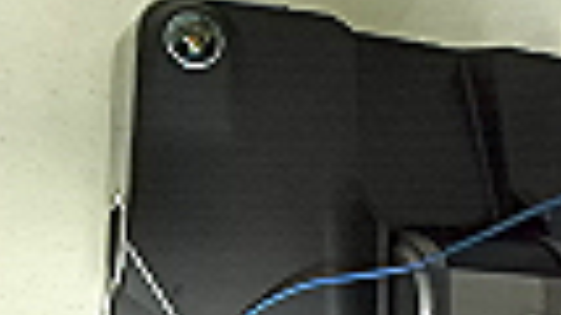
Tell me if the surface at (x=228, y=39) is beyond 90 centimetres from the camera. no
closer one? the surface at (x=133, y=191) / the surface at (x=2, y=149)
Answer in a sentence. The surface at (x=133, y=191) sits closer.
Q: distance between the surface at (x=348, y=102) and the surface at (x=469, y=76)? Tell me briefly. Roughly 21.0 centimetres.
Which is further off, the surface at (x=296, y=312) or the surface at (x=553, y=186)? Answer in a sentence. The surface at (x=553, y=186) is further away.
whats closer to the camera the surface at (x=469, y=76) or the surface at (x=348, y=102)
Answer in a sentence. It's the surface at (x=348, y=102).
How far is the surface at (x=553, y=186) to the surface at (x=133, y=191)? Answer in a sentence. That's roughly 48.0 centimetres.
